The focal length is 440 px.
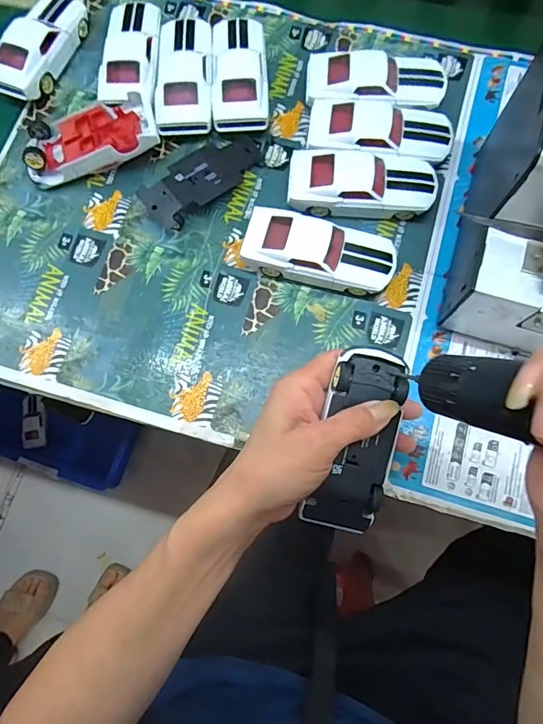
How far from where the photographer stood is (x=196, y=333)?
0.386 m

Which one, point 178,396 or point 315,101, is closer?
point 178,396

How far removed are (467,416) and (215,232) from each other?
28.9 cm

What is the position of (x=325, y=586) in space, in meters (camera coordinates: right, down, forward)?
(0.064, 0.269, 0.525)

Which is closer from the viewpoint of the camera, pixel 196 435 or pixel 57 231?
pixel 196 435

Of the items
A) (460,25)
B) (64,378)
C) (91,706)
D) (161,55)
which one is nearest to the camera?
(91,706)

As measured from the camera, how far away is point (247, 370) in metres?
0.375

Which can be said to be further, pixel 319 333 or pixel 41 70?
pixel 41 70

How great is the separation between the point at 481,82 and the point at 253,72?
229mm

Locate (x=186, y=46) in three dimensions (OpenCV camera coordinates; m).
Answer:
(-0.082, -0.307, 0.427)

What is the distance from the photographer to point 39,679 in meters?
0.312

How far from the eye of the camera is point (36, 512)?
106.1 cm

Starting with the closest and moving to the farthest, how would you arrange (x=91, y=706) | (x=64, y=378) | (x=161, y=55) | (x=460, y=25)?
1. (x=91, y=706)
2. (x=64, y=378)
3. (x=161, y=55)
4. (x=460, y=25)

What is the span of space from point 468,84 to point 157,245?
0.349 metres

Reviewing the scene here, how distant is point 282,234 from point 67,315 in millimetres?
205

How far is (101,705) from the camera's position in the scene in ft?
0.976

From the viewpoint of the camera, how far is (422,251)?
398mm

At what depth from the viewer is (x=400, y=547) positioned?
0.951 metres

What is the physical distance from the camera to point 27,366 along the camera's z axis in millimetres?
382

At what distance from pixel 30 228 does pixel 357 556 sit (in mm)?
896

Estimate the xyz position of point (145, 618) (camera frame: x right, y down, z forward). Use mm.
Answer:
(-85, 173, 296)

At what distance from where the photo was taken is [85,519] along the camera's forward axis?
3.463 feet

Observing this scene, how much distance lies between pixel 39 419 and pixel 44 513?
22.7cm
